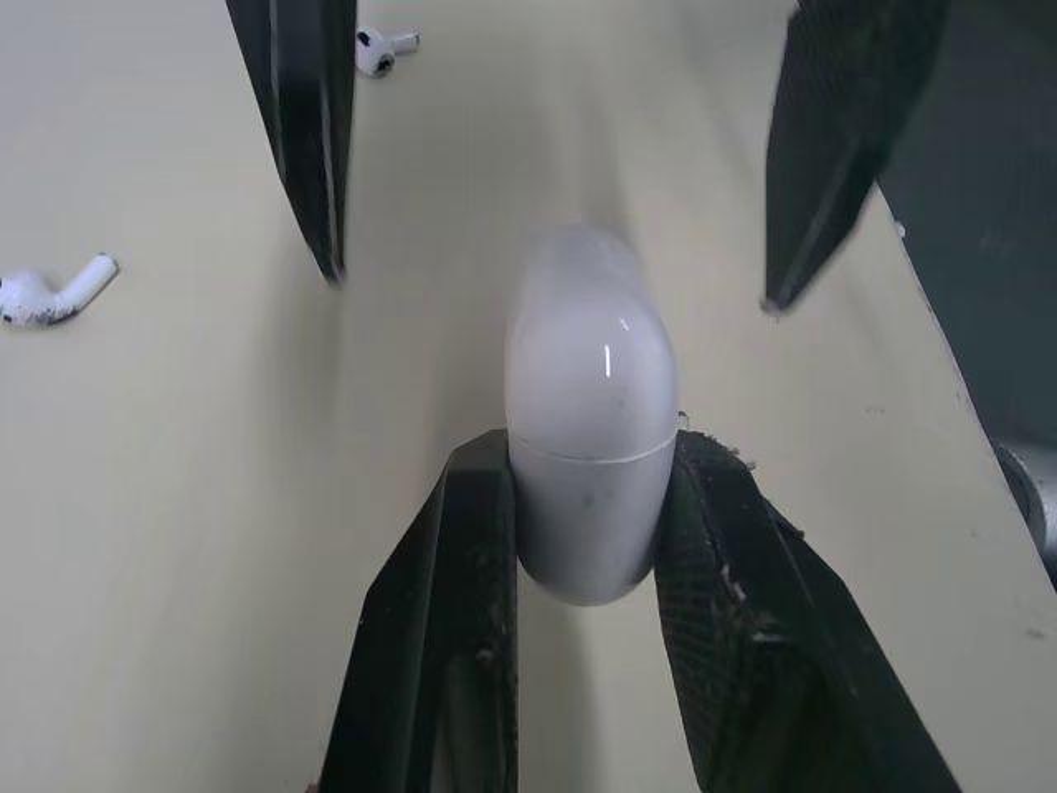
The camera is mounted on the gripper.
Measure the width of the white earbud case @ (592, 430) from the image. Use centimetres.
2.0 centimetres.
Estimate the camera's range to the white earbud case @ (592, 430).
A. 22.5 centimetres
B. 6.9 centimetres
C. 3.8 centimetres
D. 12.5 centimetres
B
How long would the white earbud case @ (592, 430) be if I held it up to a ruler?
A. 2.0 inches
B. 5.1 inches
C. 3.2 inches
A
